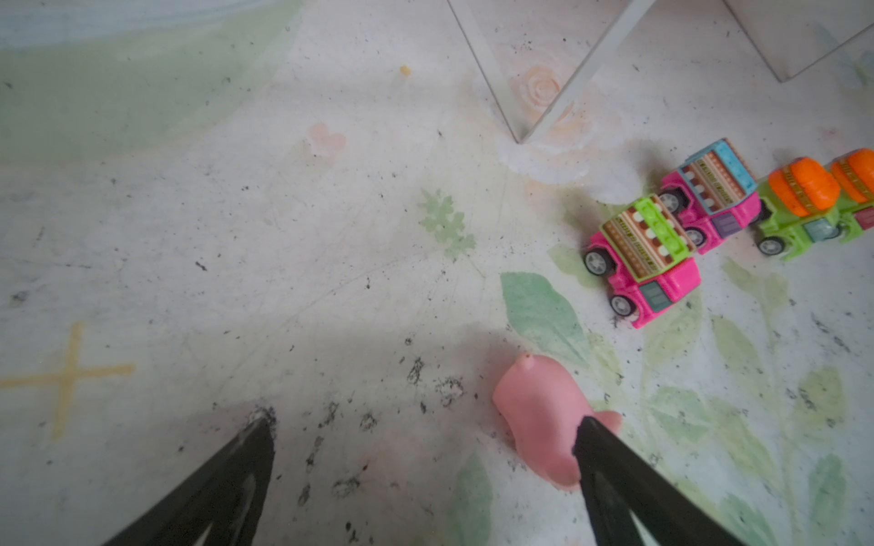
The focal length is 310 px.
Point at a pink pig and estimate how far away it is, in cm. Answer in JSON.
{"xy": [538, 396], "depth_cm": 10.7}
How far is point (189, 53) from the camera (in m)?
0.14
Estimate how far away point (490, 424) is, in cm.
12.4
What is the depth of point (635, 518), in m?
0.08
